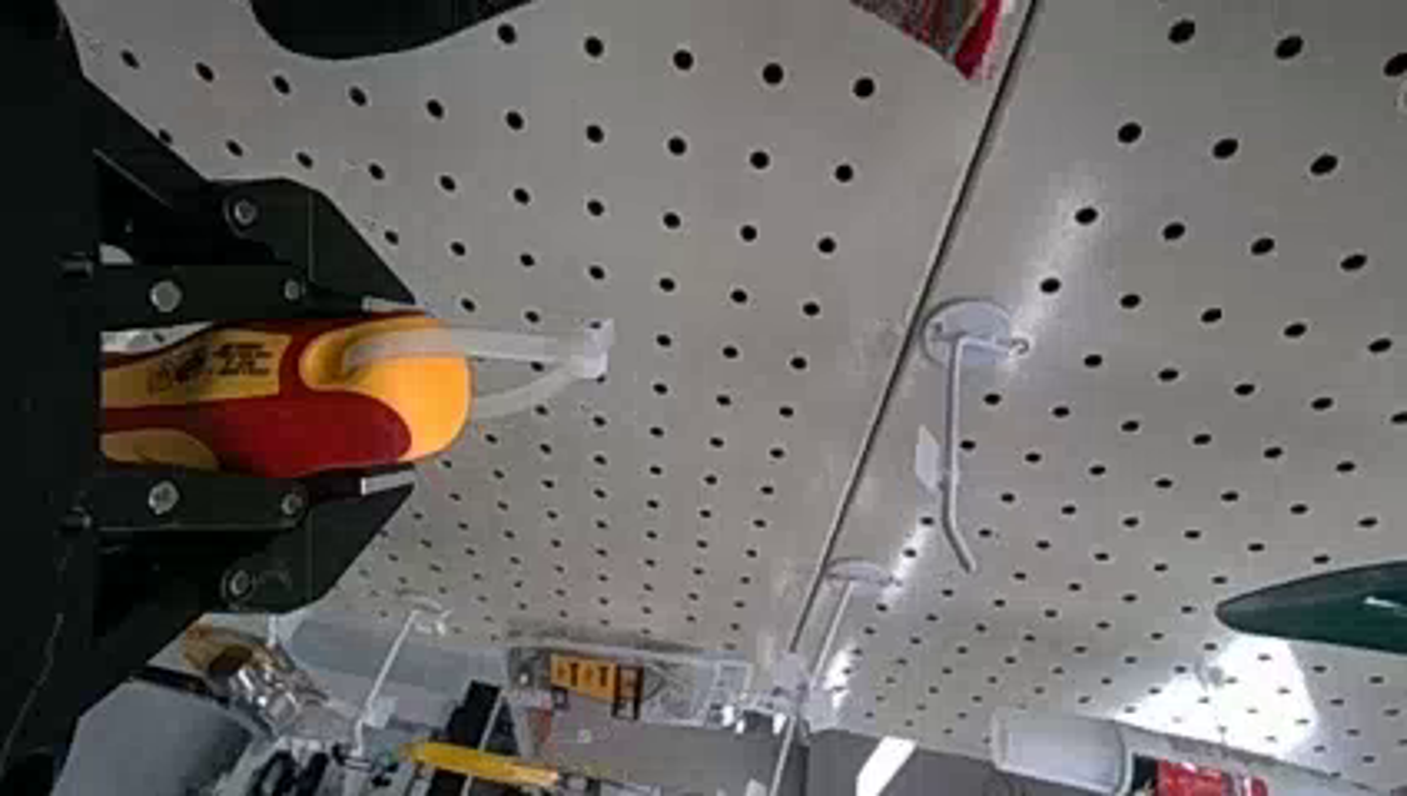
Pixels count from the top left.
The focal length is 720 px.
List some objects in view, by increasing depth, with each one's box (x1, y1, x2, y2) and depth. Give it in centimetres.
1. black object: [1218, 561, 1407, 653]; 22.1 cm
2. white pegboard hook: [923, 298, 1029, 574]; 27.9 cm
3. black object: [611, 667, 644, 720]; 33.8 cm
4. white pegboard hook: [767, 557, 896, 796]; 40.3 cm

